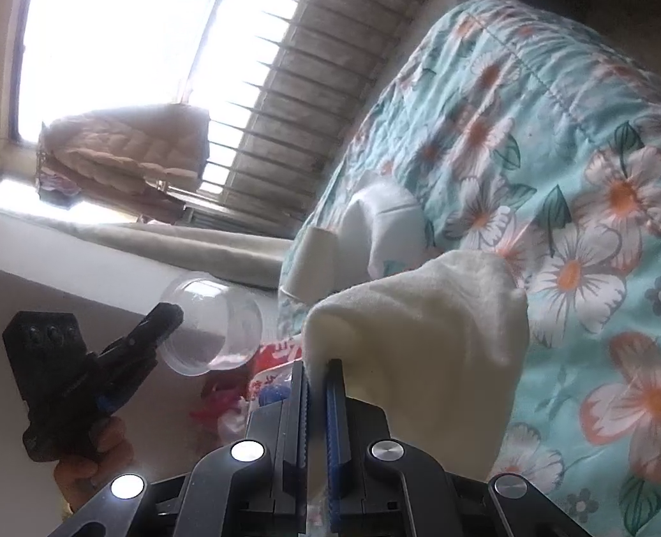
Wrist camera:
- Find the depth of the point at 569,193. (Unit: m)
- 0.187 meters
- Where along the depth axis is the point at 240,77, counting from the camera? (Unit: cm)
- 205.8 centimeters
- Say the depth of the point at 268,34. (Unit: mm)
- 1898 millimeters
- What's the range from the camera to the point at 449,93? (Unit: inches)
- 12.5 inches
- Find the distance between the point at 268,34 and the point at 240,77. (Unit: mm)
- 313 millimeters
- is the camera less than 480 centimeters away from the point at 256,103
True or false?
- True
